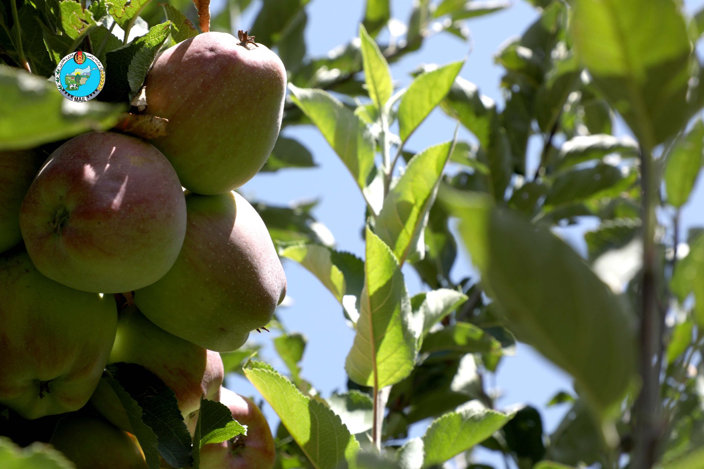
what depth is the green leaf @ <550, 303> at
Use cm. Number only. 32.7
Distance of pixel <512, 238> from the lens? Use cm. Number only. 31.9
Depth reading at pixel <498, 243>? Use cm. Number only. 31.8
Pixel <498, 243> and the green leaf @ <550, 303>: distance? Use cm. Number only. 2.7
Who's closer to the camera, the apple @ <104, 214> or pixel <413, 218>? apple @ <104, 214>
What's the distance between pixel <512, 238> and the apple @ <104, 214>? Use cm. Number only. 20.8
